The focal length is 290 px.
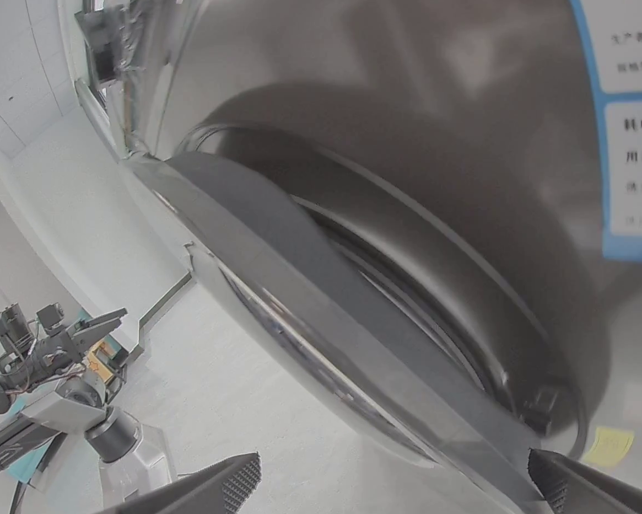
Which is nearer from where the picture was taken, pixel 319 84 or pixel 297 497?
pixel 319 84

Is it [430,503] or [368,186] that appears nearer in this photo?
[368,186]

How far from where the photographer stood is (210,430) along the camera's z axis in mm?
1050

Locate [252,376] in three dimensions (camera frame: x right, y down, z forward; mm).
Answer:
(-314, 506, 1192)

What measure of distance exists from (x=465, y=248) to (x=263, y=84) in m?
0.09

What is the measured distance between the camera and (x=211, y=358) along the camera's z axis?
61.71 inches

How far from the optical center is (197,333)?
2.01 m

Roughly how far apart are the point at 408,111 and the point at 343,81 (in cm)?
2.0

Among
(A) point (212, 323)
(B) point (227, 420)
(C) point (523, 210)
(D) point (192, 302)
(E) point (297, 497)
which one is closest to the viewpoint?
(C) point (523, 210)

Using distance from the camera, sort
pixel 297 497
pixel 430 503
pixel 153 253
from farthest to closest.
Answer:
pixel 153 253 > pixel 297 497 > pixel 430 503

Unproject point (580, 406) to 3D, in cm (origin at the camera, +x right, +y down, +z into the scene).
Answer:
(10.7, 6.0, 7.7)

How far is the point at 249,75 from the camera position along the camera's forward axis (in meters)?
0.10

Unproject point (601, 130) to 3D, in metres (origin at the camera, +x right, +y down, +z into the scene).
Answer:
(0.048, -0.026, 0.035)

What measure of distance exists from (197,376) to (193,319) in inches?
35.96

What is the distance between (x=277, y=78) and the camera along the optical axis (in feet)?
0.29

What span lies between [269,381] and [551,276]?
46.41 inches

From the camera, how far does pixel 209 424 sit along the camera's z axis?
42.75 inches

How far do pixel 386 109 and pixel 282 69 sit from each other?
1.47 inches

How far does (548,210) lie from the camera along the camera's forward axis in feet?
0.17

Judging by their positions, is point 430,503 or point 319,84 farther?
point 430,503

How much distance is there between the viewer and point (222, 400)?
117.2cm

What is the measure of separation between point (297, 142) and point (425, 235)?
58 millimetres

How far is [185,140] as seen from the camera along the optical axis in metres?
0.17
